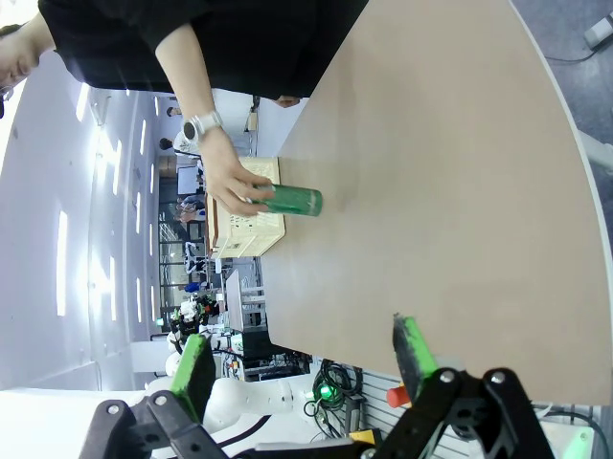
The distance between the lens and the surface at [74, 333] is 312.1 centimeters.
In terms of distance to the camera, between the surface at [342, 400] and the surface at [399, 194] the larger belongs to the surface at [342, 400].
The scene depth at the surface at [129, 330] is 475.0 centimeters.
